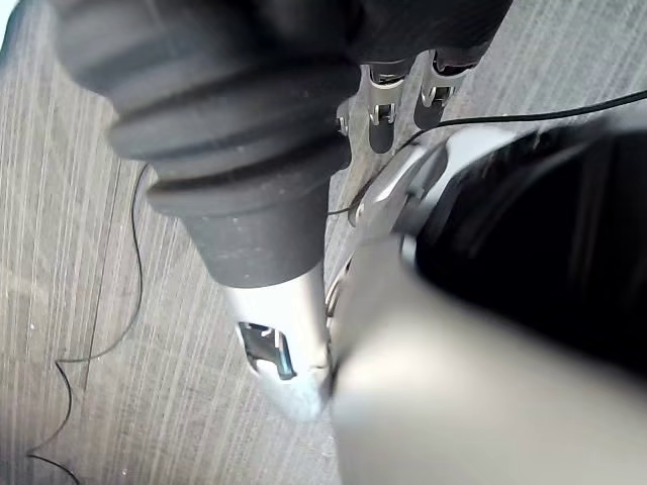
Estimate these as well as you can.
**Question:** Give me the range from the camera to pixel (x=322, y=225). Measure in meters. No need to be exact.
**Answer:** 0.07 m.

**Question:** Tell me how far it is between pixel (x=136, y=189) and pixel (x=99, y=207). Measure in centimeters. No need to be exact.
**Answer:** 11 cm.

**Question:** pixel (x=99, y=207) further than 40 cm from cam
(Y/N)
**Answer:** Y.

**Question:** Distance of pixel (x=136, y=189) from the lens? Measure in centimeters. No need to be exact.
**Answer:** 72 cm.

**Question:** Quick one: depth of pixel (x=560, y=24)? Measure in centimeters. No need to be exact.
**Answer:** 55 cm.

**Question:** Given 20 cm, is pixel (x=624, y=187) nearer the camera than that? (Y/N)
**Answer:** Y.

